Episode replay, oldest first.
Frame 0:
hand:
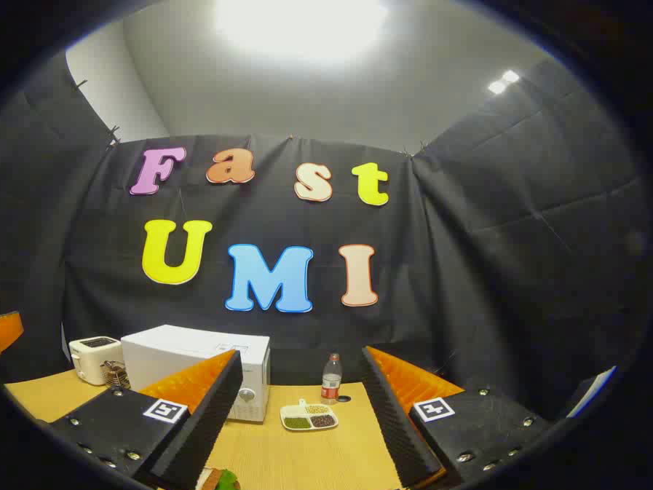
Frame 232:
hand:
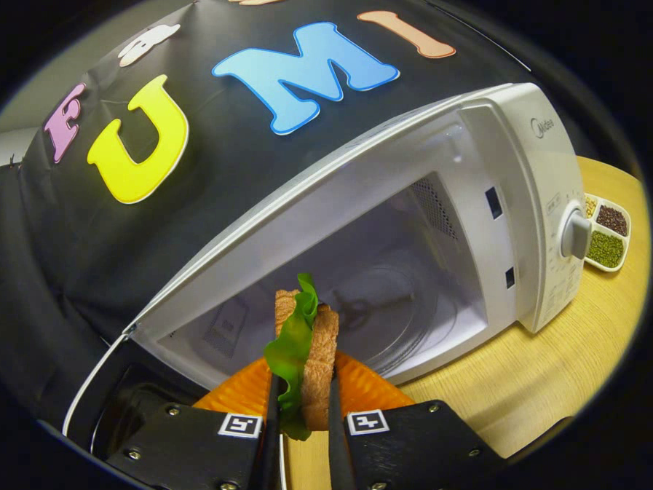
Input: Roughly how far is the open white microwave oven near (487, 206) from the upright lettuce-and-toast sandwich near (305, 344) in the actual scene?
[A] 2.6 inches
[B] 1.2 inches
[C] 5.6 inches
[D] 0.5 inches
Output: [C]
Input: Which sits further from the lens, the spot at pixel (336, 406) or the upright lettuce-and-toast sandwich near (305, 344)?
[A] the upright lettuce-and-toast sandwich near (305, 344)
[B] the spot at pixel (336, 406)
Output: [A]
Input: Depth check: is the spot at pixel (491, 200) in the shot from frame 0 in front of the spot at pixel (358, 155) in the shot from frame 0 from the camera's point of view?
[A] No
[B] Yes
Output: [B]
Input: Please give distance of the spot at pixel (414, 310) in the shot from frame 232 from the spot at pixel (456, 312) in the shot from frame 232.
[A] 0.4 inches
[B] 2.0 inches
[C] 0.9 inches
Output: [B]
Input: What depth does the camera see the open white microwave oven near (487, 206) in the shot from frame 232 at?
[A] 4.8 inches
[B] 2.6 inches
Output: [A]
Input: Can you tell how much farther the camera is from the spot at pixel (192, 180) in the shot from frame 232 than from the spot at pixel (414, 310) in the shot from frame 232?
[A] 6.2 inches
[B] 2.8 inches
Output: [A]
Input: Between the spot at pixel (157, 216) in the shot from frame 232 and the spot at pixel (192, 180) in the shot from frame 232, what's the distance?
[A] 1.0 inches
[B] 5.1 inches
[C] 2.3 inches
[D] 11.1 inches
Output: [B]
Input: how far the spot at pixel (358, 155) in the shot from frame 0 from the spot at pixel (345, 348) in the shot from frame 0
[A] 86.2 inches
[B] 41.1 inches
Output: [B]
